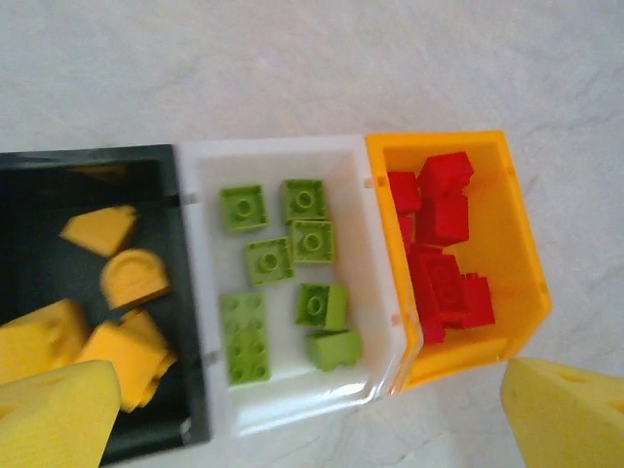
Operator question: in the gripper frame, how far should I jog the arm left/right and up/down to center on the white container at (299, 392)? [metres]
0.005m left and 0.128m down
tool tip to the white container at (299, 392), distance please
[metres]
About 0.168m
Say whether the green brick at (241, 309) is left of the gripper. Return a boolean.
True
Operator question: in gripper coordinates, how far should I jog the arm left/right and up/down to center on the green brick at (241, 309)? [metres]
0.047m left and 0.097m down
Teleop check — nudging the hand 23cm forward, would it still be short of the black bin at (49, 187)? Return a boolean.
False
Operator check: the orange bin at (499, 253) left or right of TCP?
Right
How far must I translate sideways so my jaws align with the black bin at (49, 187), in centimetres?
15.5cm left
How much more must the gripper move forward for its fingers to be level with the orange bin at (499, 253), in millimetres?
About 196mm
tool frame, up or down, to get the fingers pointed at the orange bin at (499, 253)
Down
